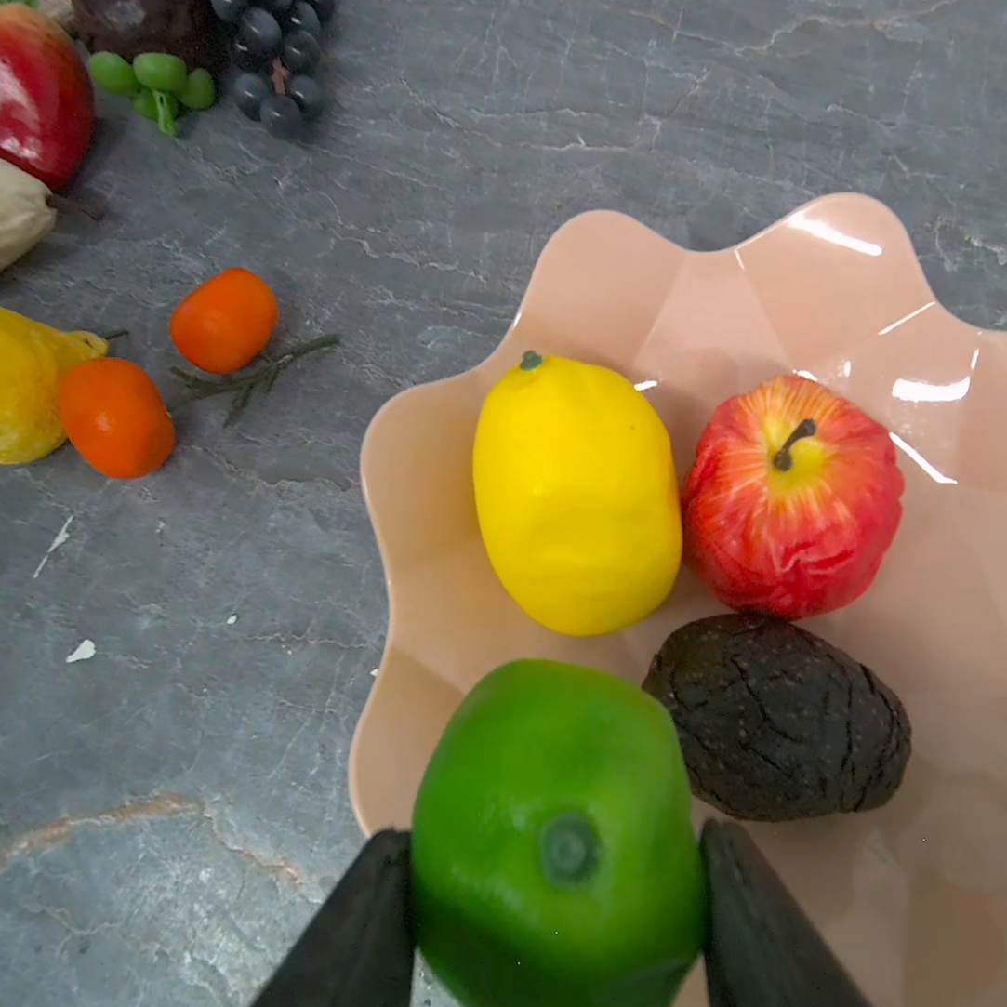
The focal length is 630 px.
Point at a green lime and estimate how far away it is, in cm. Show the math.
Position in the image: (529, 748)
Opposite edges: (411, 858), (700, 858)
Size in pixels = 700 - 411 = 289 px
Real size ~ 3.9 cm
Depth = focal length * real size / size in pixels = 630 * 3.9 / 289 = 8.5 cm
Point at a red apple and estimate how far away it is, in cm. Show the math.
Position in the image: (792, 497)
Opposite edges: (761, 610), (828, 388)
Size in pixels = sqrt((828 - 761)**2 + (610 - 388)**2) = 232 px
Real size ~ 6.5 cm
Depth = focal length * real size / size in pixels = 630 * 6.5 / 232 = 17.7 cm
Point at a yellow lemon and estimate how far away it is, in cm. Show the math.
Position in the image: (574, 497)
Opposite edges: (559, 357), (592, 636)
Size in pixels = sqrt((592 - 559)**2 + (636 - 357)**2) = 281 px
Real size ~ 7.5 cm
Depth = focal length * real size / size in pixels = 630 * 7.5 / 281 = 16.8 cm
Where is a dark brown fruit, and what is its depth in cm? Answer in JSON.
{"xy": [134, 5], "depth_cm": 28.0}
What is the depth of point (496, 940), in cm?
7.7
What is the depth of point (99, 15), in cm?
28.0
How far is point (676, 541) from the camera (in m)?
0.181
